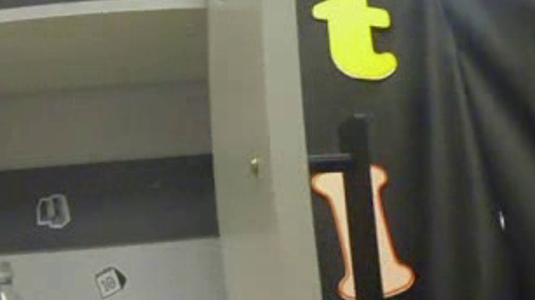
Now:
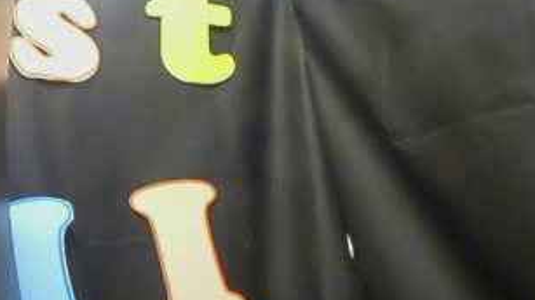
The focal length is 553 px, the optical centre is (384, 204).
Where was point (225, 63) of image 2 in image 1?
[388, 61]
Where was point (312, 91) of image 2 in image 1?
[466, 86]
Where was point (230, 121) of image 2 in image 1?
[396, 112]
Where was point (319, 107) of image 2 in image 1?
[474, 100]
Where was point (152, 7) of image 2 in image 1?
[318, 11]
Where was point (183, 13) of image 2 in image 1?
[347, 15]
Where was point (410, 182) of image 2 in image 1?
out of view
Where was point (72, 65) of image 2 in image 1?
hidden
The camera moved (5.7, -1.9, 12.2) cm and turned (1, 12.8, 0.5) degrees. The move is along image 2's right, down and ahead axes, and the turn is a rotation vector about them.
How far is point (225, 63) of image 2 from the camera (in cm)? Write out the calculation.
Same point in image 1: (388, 61)
Lens distortion: too large to triangulate
Depth by eye: about 106.9 cm
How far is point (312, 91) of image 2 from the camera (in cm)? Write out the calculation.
Same point in image 1: (466, 86)
Lens distortion: too large to triangulate
Depth by eye: about 111.4 cm
